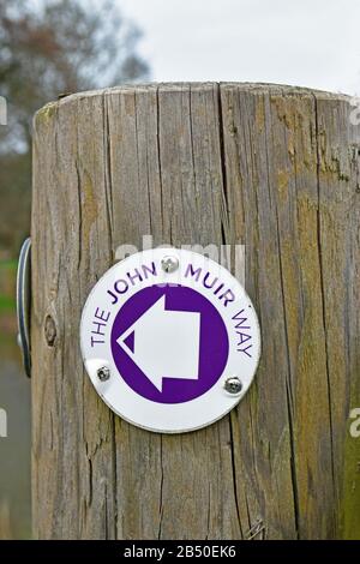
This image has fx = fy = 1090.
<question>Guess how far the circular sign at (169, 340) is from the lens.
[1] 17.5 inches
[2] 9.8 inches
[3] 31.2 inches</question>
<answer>[1] 17.5 inches</answer>
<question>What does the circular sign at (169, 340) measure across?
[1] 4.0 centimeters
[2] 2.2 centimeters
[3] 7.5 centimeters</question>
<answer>[3] 7.5 centimeters</answer>
